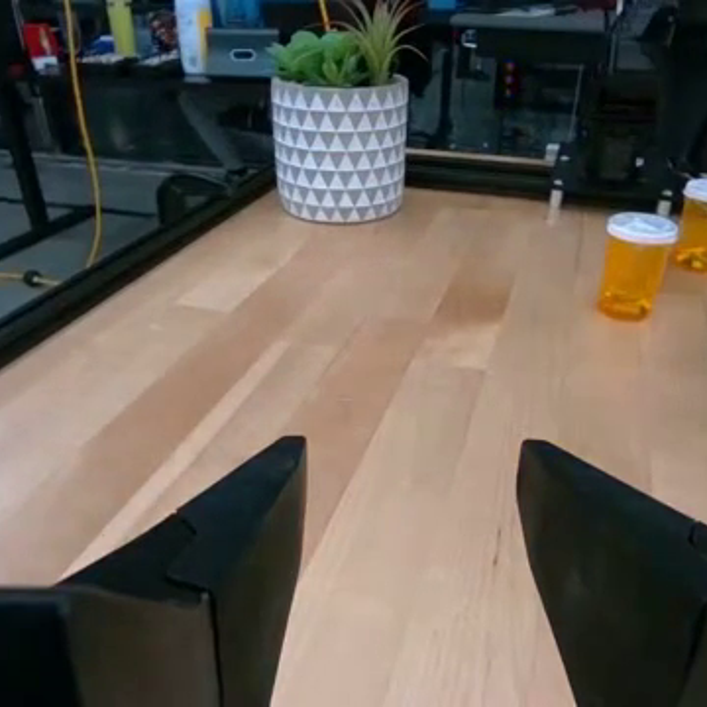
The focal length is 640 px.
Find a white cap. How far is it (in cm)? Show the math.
Location: (643, 228)
Edges: (607, 228), (676, 228)
Size in the image = 676 - 607 = 69 px
True size ≈ 4.5 cm
Depth = focal length × true size / size in the image = 640 × 4.5 / 69 = 41.7 cm
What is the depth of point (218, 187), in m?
0.652
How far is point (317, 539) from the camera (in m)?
0.281
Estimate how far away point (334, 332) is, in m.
0.441
